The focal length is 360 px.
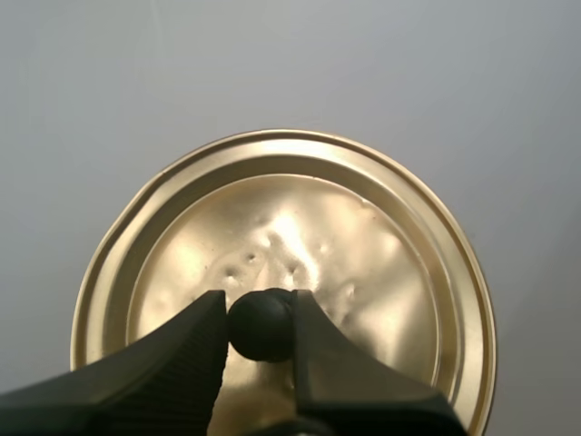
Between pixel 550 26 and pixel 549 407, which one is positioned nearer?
pixel 550 26

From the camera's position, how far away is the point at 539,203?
0.39 m

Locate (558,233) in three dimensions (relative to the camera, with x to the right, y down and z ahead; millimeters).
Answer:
(305, 24, 405)

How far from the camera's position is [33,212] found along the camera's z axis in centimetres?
29.4

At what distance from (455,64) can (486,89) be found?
0.140 ft

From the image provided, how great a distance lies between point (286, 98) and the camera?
31.2 cm

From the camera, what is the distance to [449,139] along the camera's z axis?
1.147ft

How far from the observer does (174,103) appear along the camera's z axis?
304 millimetres

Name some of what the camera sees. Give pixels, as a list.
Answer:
- lid [389,272]

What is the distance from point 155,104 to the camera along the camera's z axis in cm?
30.4

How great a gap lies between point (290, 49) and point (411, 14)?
0.11m

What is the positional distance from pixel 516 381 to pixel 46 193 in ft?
1.84

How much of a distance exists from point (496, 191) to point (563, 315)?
203 mm

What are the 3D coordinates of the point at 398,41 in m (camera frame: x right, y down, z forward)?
(0.094, -0.156, 0.319)

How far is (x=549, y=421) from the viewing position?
18.62 inches

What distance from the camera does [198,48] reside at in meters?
0.31

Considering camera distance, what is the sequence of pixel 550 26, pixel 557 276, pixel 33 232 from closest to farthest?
1. pixel 33 232
2. pixel 550 26
3. pixel 557 276

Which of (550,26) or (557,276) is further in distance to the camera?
(557,276)
